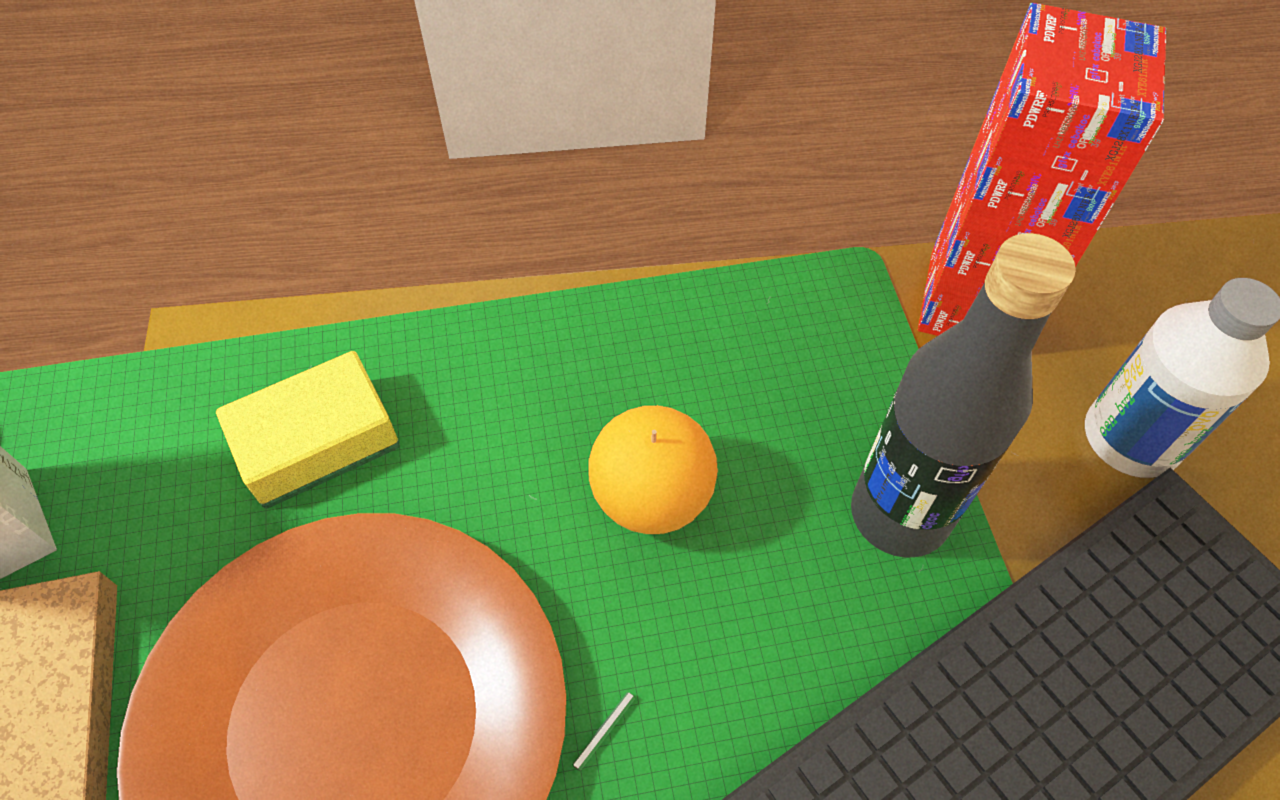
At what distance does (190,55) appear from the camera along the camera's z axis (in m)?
1.947

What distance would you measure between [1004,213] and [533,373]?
0.297m

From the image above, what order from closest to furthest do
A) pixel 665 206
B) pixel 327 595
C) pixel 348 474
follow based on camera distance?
pixel 327 595 < pixel 348 474 < pixel 665 206

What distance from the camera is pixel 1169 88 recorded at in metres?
1.910

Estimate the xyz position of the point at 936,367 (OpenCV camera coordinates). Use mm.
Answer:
(134, -15, 450)

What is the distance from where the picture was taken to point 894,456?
1.649 ft

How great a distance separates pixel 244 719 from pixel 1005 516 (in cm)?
44.1

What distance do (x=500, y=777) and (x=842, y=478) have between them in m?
0.260

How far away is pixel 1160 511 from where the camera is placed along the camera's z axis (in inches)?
22.48

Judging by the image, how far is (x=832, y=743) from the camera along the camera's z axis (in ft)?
1.652

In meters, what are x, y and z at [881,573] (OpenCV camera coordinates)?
(0.138, 0.099, 0.569)

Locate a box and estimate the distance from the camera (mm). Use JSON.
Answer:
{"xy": [1049, 147], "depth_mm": 506}

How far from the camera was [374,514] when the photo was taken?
0.567 m

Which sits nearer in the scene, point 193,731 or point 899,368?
point 193,731

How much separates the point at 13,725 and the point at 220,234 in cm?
135.6

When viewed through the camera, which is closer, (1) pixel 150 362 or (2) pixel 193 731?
(2) pixel 193 731

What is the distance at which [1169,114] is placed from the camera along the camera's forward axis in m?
1.874

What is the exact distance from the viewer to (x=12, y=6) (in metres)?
2.021
